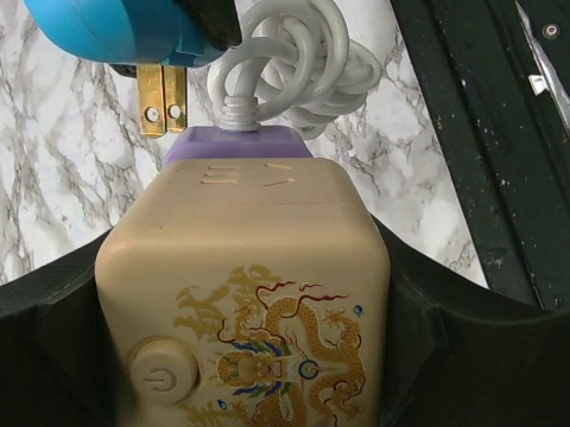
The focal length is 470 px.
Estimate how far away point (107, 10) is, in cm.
7.9
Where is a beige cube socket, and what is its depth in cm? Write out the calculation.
Pixel: (242, 276)
Endpoints: (100, 298), (386, 298)
Apparent size = 386 - 100 = 286 px
Actual size: about 5.4 cm
Depth = focal length * actual size / apparent size = 470 * 5.4 / 286 = 8.9 cm
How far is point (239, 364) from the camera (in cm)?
8.3
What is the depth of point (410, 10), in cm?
41.9
